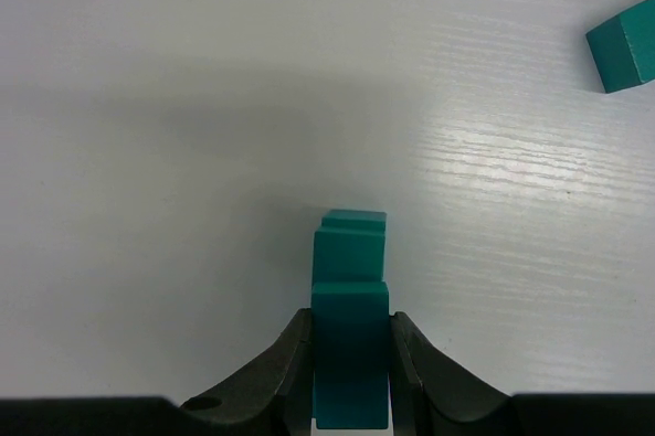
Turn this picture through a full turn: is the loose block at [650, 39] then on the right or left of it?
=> right
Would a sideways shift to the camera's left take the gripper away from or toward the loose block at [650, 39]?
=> away from
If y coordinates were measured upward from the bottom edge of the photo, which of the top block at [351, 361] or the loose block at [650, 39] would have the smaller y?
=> the top block
